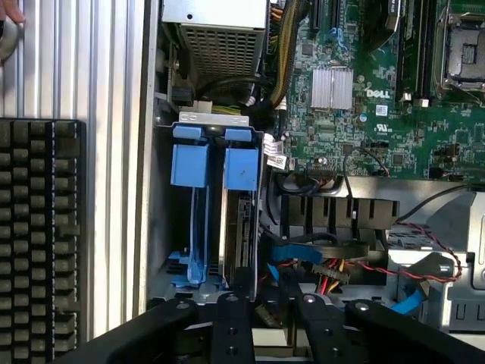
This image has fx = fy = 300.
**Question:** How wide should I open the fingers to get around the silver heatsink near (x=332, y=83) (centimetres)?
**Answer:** 4.3 cm

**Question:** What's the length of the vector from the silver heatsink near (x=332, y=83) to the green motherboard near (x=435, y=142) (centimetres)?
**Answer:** 13.8 cm

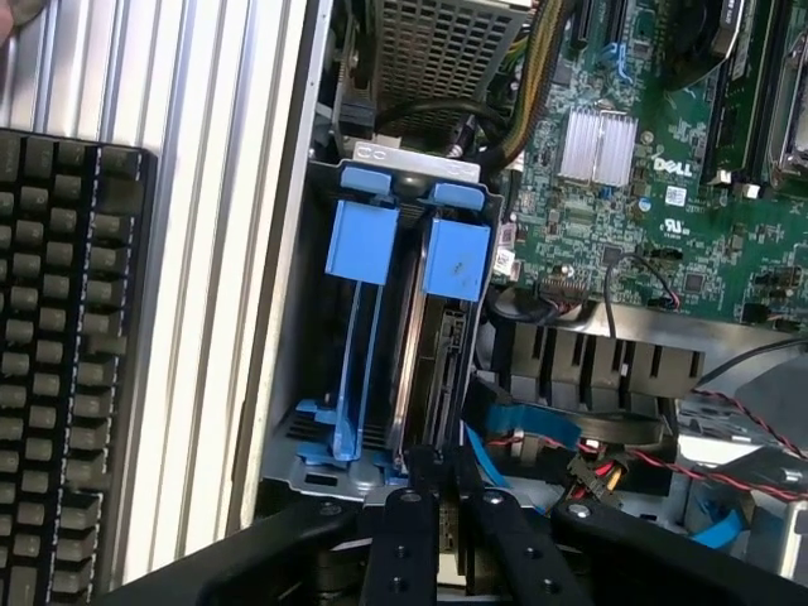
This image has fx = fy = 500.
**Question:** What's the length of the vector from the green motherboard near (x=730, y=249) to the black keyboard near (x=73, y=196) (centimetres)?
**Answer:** 40.9 cm

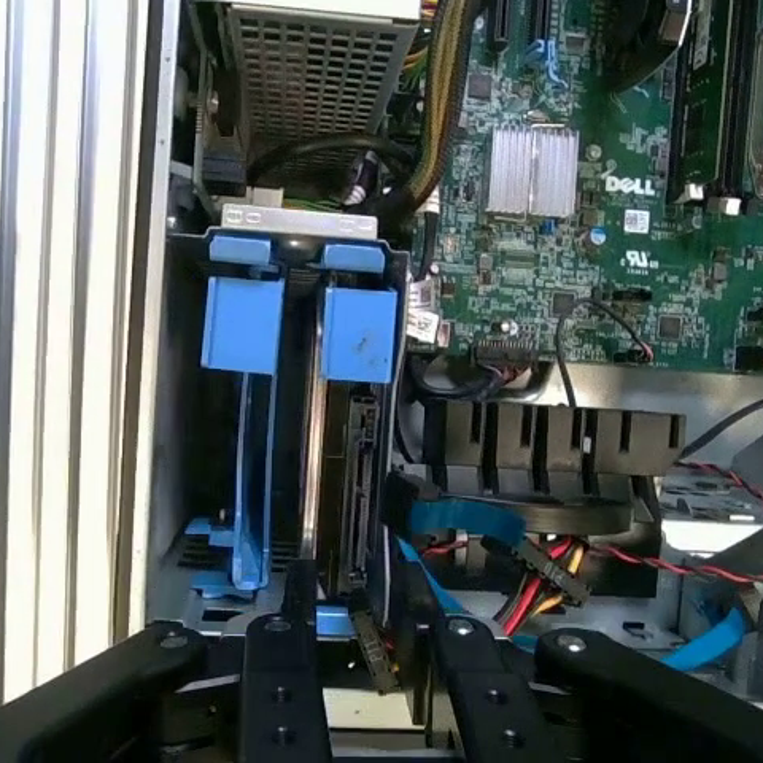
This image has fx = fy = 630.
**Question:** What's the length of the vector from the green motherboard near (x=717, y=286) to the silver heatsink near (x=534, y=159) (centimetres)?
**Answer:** 12.0 cm

